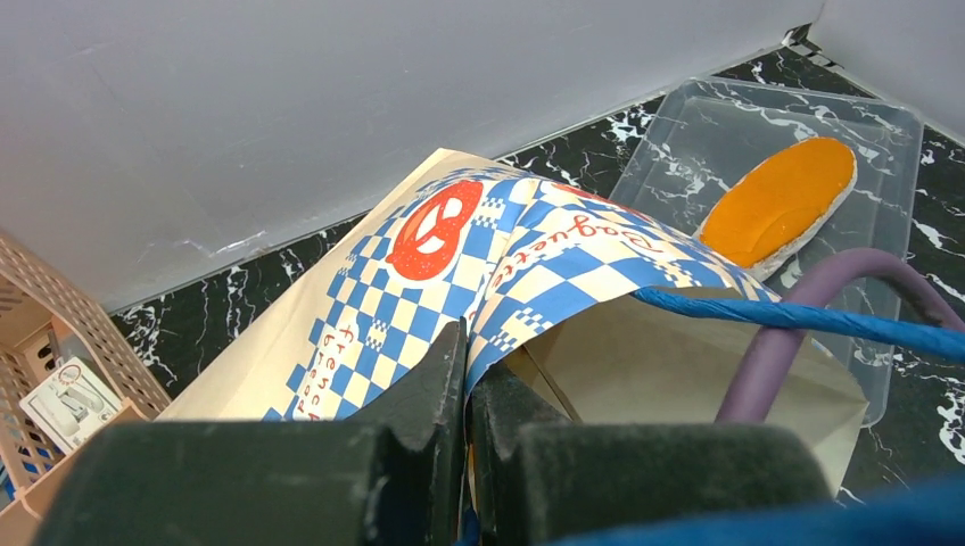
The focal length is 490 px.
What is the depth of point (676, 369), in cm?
17.3
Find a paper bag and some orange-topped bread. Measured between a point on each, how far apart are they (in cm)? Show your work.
Paper bag: at (487, 245), depth ~ 15.4 cm
Orange-topped bread: at (768, 215), depth ~ 40.8 cm
Offset in the image plane ~ 24.6 cm
Depth offset = 40.8 - 15.4 = 25.4 cm
Total distance = sqrt(offset in the image plane**2 + depth offset**2) = sqrt(24.6**2 + 25.4**2) = 35.4 cm
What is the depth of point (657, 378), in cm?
17.4
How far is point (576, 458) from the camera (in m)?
0.033
